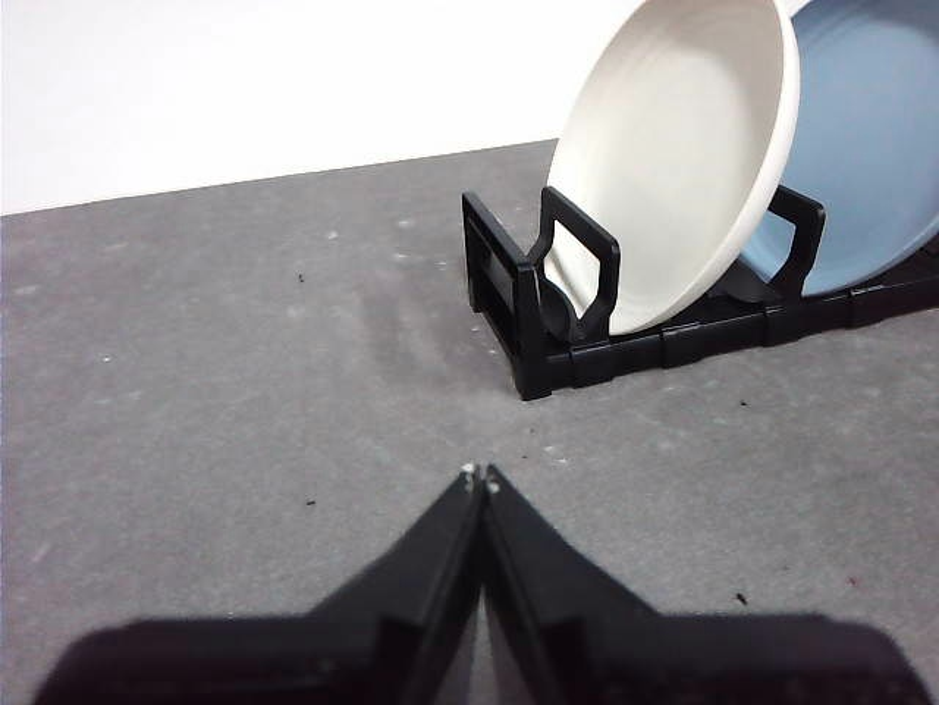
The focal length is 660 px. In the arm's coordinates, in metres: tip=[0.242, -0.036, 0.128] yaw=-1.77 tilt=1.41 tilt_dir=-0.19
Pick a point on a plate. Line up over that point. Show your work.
Plate: pixel (677, 138)
Where the gripper would land: below the picture
Error right in the picture ≈ 0.111 m
Error up in the picture ≈ 0.300 m
Picture right, in the arm's axes = (cos(yaw), sin(yaw)) = (cos(-1.77), sin(-1.77)) = (-0.198, -0.980)
Picture up, in the arm's axes = (-sin(yaw), cos(yaw)) = (0.980, -0.198)
Move = error right × picture right + error up × picture up = 0.111 × (-0.198, -0.980) + 0.300 × (0.980, -0.198) = (0.272, -0.168) m
New position = tip + move = (0.242, -0.036) + (0.272, -0.168) = (0.514, -0.204) m
Length of the move = √(0.272² + (-0.168)²) = 0.320 m
Lined up before the move (within 0.02 m)? 0.320 ≥ 0.02, so no
